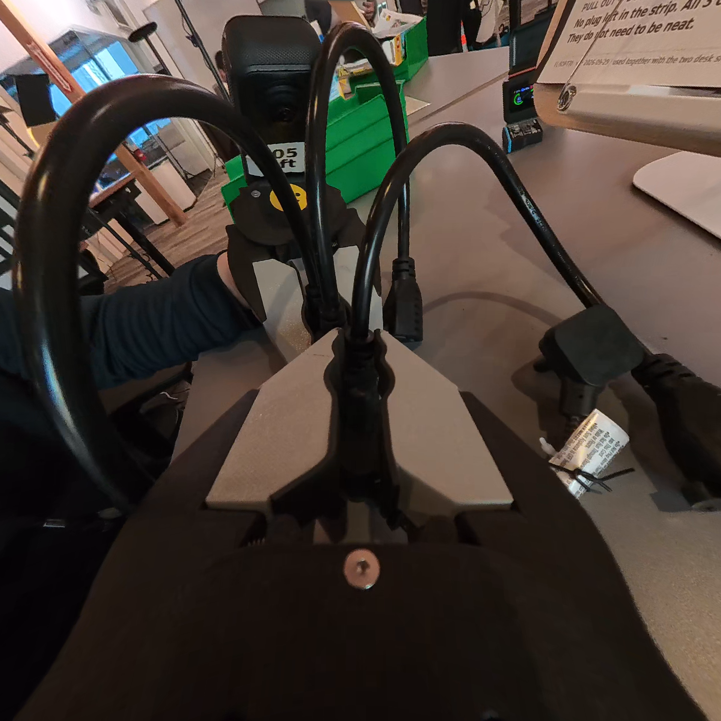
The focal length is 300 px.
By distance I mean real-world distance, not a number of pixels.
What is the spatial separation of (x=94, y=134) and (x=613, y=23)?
0.272 metres

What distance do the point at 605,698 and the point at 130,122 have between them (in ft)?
0.418

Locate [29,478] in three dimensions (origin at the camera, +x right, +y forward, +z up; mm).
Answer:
(-306, 279, -109)

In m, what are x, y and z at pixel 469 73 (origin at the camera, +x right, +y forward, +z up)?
(0.255, 0.709, 0.673)

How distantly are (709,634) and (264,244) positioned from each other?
256mm

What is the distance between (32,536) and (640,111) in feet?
1.677

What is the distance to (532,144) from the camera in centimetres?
36.8

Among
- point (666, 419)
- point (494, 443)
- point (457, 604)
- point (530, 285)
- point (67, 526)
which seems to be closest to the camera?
point (457, 604)

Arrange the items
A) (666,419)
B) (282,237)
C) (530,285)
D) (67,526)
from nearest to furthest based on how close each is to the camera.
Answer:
1. (666,419)
2. (282,237)
3. (530,285)
4. (67,526)

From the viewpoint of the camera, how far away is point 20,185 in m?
3.069

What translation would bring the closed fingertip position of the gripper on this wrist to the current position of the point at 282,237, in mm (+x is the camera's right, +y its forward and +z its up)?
(-49, 40, 64)

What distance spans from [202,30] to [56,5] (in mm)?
1762

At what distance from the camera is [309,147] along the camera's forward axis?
0.114 m

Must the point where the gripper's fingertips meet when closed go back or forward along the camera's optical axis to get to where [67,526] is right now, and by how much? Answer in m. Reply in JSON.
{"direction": "forward", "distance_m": 0.126}

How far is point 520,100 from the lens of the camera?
408 millimetres

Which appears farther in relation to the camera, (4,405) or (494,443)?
(4,405)

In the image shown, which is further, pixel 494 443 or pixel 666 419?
pixel 666 419

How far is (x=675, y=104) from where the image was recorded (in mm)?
135

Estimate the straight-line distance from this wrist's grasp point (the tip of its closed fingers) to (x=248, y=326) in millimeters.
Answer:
216

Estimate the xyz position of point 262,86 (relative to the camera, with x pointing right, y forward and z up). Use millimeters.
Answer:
(-45, 138, 125)

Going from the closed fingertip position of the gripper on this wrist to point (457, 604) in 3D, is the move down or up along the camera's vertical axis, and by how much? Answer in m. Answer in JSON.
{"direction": "down", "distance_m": 0.051}

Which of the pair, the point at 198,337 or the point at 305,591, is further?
the point at 198,337

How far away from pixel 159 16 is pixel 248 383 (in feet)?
24.459

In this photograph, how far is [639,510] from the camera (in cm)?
12.5

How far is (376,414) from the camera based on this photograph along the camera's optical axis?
145 millimetres

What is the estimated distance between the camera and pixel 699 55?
137 millimetres

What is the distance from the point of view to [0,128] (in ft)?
10.260
